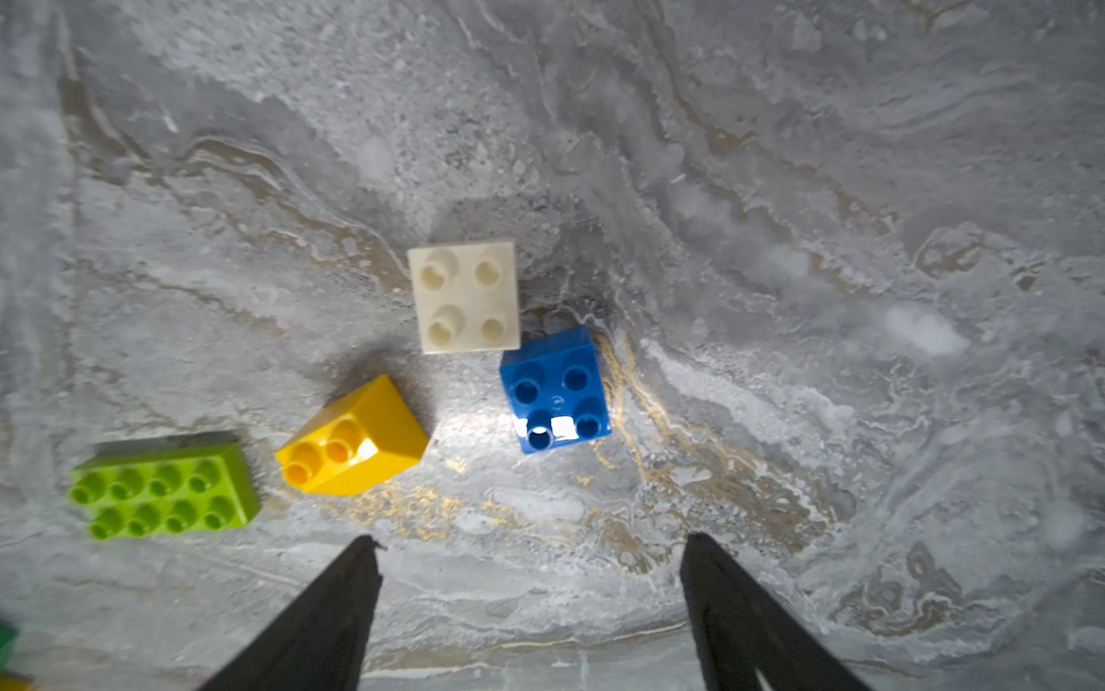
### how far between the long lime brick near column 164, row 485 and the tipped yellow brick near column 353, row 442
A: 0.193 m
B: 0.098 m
B: 0.098 m

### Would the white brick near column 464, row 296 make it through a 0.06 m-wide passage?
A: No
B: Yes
B: Yes

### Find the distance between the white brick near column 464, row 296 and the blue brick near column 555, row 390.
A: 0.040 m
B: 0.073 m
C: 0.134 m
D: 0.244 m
A: 0.040 m

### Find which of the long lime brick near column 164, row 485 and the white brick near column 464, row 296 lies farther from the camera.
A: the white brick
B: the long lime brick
B: the long lime brick

